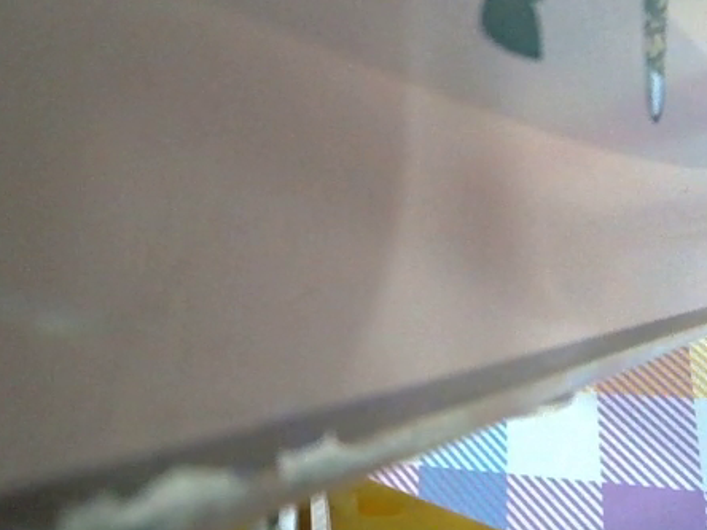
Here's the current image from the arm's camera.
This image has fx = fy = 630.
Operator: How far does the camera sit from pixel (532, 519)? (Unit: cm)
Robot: 63.4
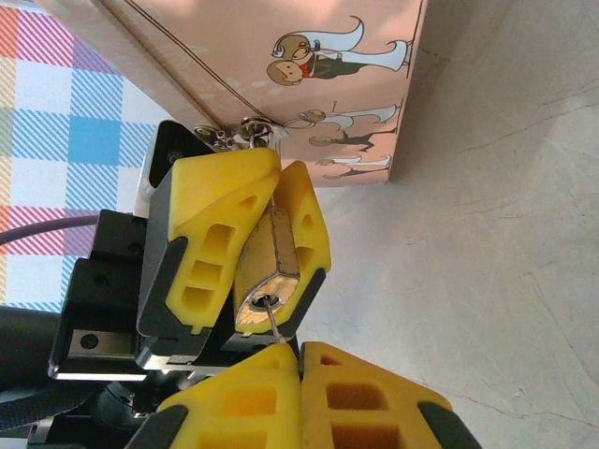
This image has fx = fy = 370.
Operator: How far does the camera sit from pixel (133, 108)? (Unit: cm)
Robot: 70.9
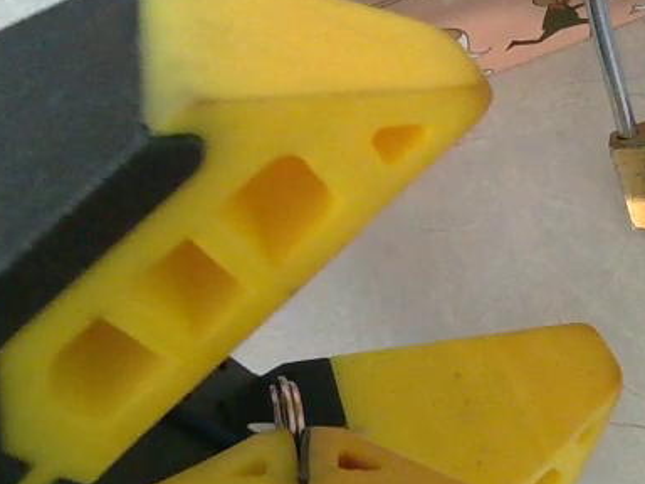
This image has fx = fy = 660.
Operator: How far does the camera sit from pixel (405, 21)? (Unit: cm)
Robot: 7.6
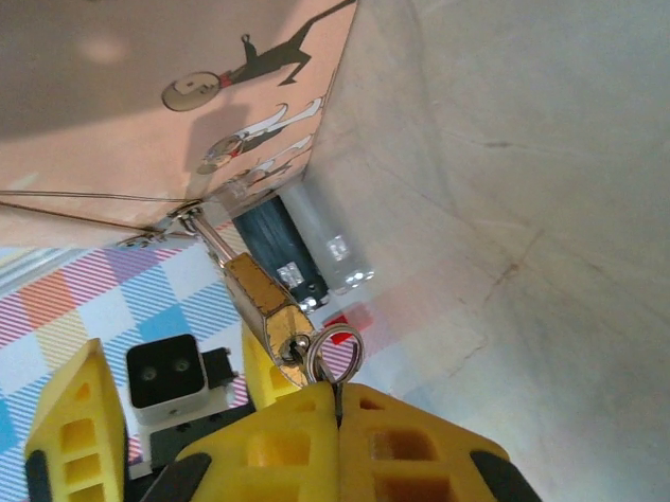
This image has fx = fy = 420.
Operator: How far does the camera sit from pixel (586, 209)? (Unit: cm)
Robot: 5.0
